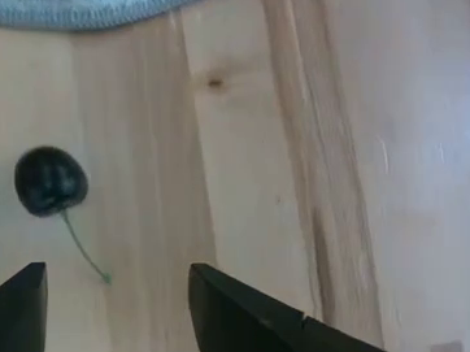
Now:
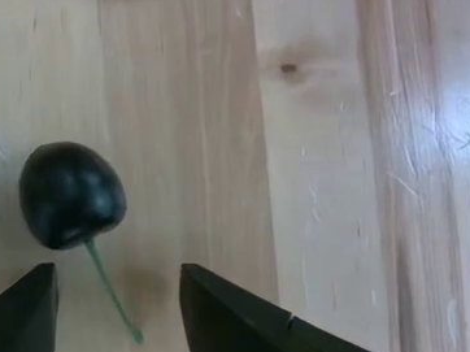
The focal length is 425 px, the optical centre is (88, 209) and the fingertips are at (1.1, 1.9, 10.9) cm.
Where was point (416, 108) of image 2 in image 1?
[320, 101]
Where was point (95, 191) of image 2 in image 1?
[64, 177]
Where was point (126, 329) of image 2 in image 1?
[98, 275]
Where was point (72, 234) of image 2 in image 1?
[47, 202]
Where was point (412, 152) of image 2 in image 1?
[319, 136]
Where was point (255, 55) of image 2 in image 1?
[189, 77]
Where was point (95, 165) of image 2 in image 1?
[65, 161]
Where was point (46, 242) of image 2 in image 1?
[31, 210]
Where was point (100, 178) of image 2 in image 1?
[68, 169]
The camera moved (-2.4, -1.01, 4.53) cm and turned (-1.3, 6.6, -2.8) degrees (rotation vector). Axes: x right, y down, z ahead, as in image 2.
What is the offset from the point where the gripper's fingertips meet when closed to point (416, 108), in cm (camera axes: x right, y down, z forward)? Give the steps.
In image 1: (320, 101)
Lens distortion: small
With the camera's turn undone = (320, 101) rotated by (1.3, -6.6, 2.8) degrees = (266, 107)
Parallax in x = 266 − 416 = -150 px
Pixels from centre = 266 − 88 = 178 px
Depth = (focal length × move right − pixels from centre × move ahead) ÷ parallax = (425 × (-2.4) − 178 × 4.53) ÷ (-150) = (-1020 − 806.34) ÷ (-150) = -1826.34 ÷ (-150) = 12.2 cm
Right of the camera ≈ 9.6 cm
Down from the camera ≈ -2.9 cm
Offset = (right, down, depth) − fingertips = (9.6, -2.9, 12.2) − (1.1, 1.9, 10.9) = (8.5, -4.8, 1.3) cm
Between the fingers? no
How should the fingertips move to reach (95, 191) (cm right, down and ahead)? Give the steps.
In image 1: (64, 177)
Lens distortion: small
With the camera's turn undone = (64, 177) rotated by (1.3, -6.6, 2.8) degrees = (16, 164)
Parallax in x = 16 − 95 = -79 px
Pixels from centre = 16 − 88 = -72 px
Depth = (focal length × move right − pixels from centre × move ahead) ÷ parallax = (425 × (-2.4) − (-72) × 4.53) ÷ (-79) = (-1020 − (-326.16)) ÷ (-79) = -693.84 ÷ (-79) = 8.8 cm
Right of the camera = (x − centre x) × depth ÷ focal length = (95 − 88) × 8.8 ÷ 425 = 0.1 cm
Down from the camera = (y − centre y) × depth ÷ focal length = (191 − 209) × 8.8 ÷ 425 = -0.4 cm
Offset = (right, down, depth) − fingertips = (0.1, -0.4, 8.8) − (1.1, 1.9, 10.9) = (-1.0, -2.3, -2.1) cm
Between the fingers? no
